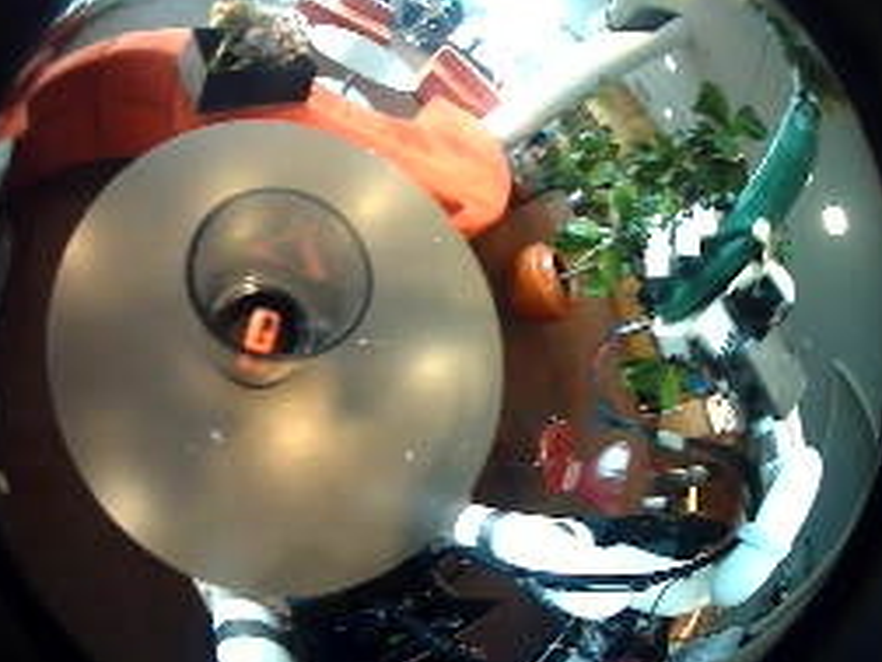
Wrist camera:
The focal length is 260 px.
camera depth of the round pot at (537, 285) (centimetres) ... 184
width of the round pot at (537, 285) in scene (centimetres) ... 40
